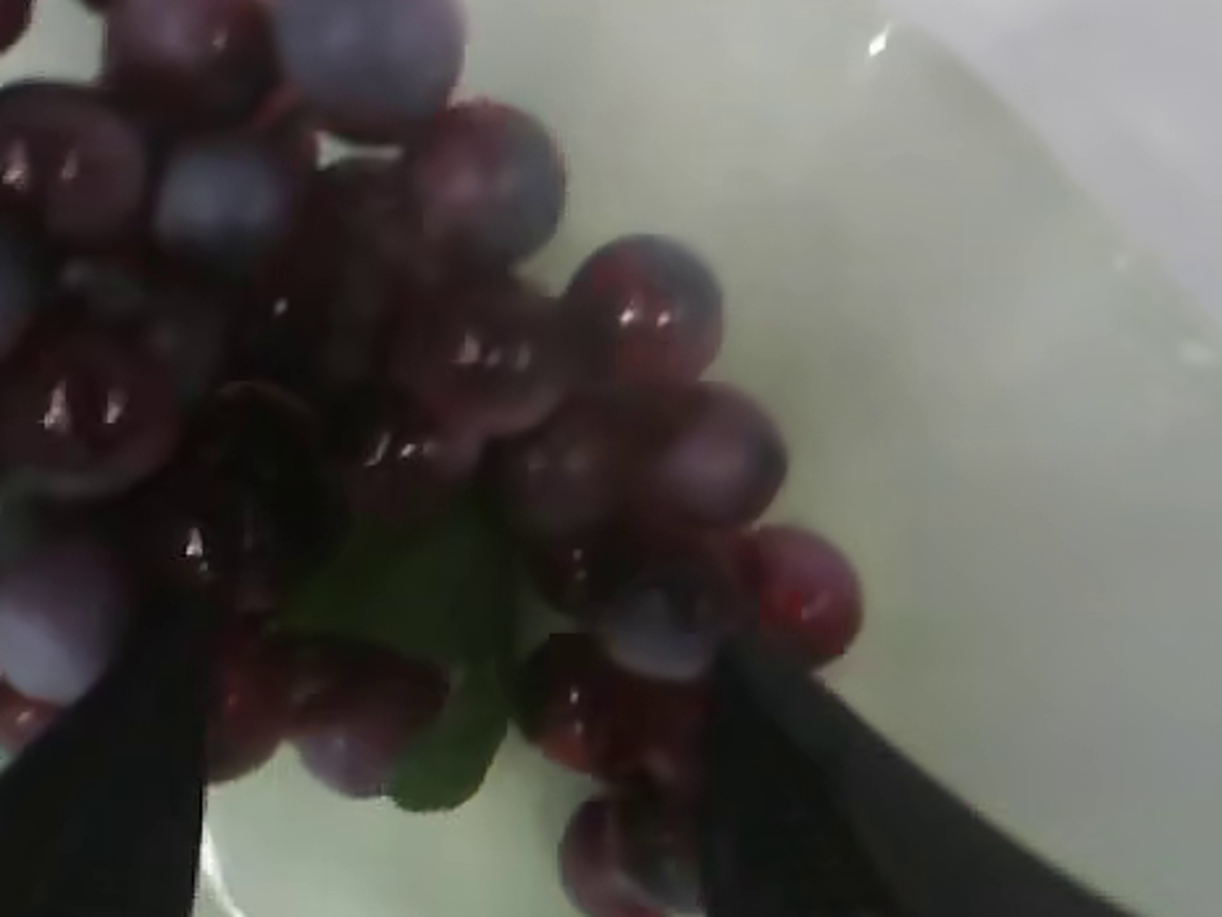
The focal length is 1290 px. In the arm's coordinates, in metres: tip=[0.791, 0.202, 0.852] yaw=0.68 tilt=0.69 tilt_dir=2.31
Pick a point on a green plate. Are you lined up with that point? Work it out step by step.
Green plate: pixel (1005, 400)
Going straight down, the gripper lands at: (458, 739)
Gap right in the picture ≈ 0.076 m
Gap up in the picture ≈ 0.046 m
Picture right, in the arm's axes = (cos(yaw), sin(yaw)) = (cos(0.68), sin(0.68)) = (0.778, 0.629)
Picture up, in the arm's axes = (-sin(yaw), cos(yaw)) = (-0.629, 0.778)
Move = gap right × picture right + gap up × picture up = 0.076 × (0.778, 0.629) + 0.046 × (-0.629, 0.778) = (0.030, 0.084) m
Goal = tip + move = (0.791, 0.202) + (0.030, 0.084) = (0.821, 0.286) m
Length of the move = √(0.030² + 0.084²) = 0.089 m
Lined up (within 0.02 m)? 0.089 ≥ 0.02, so no
